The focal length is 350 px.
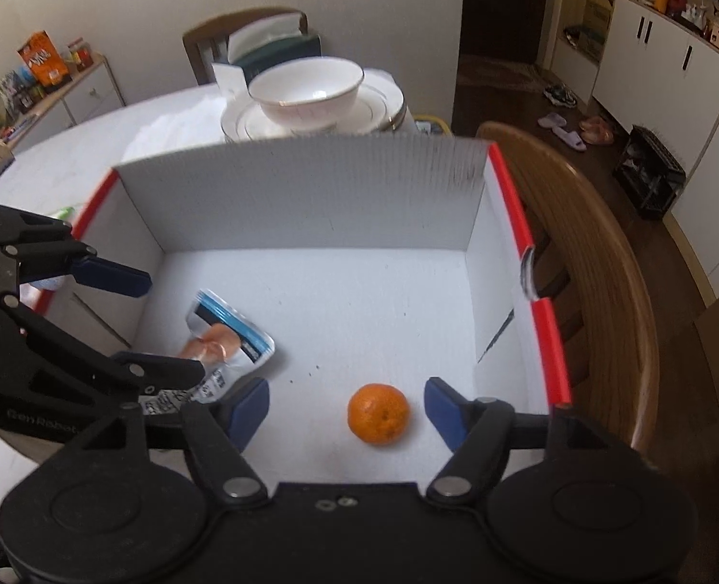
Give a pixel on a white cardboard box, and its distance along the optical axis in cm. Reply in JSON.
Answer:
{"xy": [308, 198], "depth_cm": 25.2}

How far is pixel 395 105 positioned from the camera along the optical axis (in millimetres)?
342

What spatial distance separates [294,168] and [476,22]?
284.8 cm

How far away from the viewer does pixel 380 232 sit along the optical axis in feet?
0.911

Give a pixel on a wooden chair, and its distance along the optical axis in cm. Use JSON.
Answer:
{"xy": [595, 269], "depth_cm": 28.1}

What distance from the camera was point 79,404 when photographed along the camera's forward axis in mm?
88

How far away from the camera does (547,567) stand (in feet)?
0.111

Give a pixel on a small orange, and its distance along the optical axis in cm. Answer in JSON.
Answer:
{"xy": [378, 413], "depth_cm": 19.2}

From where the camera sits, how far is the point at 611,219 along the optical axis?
0.267 meters

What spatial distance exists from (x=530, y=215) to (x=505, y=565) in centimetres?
41.6

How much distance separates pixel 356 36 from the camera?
38.51 inches

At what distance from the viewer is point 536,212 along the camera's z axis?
0.368m

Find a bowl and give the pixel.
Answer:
(308, 98)

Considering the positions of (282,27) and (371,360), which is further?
(282,27)

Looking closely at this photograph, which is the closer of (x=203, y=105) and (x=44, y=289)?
(x=44, y=289)

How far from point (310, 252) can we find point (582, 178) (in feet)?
0.913

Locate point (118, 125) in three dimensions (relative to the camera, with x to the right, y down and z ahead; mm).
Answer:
(-442, -313, 495)

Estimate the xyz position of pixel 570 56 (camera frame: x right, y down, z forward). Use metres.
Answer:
(1.553, -1.730, 1.843)

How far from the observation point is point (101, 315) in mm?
213

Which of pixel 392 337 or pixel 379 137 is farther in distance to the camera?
pixel 392 337

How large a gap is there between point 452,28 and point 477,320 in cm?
117.4
